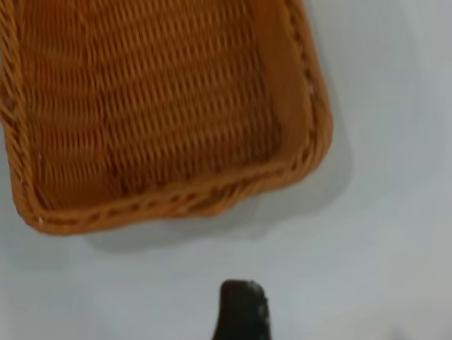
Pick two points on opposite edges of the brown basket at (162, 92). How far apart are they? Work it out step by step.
Physical size ~ 19.7 cm
Opposite edges: (1, 50), (303, 8)
Size in pixels = sqrt((303 - 1)**2 + (50 - 8)**2) = 305 px
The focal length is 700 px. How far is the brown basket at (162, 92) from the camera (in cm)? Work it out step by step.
Distance from the camera = focal length * physical size / size in pixels = 700 * 19.7 / 305 = 45.2 cm
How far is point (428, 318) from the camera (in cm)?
41.1
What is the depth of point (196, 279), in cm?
45.8
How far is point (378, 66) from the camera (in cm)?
46.1
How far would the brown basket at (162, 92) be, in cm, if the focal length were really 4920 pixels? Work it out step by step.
Distance from the camera = focal length * physical size / size in pixels = 4920 * 19.7 / 305 = 317.8 cm
